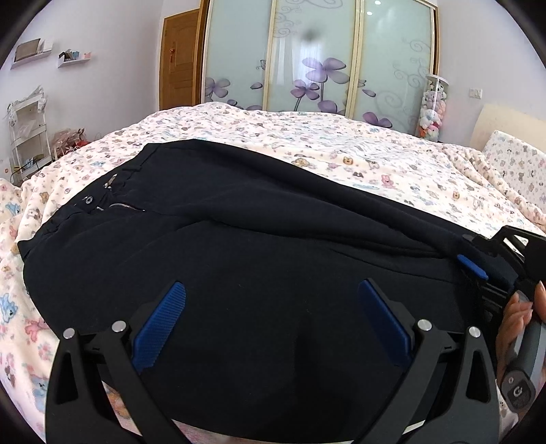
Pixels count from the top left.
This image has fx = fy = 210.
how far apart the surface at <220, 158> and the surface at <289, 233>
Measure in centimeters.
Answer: 22.6 cm
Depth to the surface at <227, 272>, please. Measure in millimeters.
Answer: 166 mm
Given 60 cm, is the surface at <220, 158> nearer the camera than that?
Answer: Yes
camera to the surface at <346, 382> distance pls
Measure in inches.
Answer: 3.9 in
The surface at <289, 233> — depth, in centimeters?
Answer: 21.3 cm
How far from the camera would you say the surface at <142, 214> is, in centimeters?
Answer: 21.8 cm
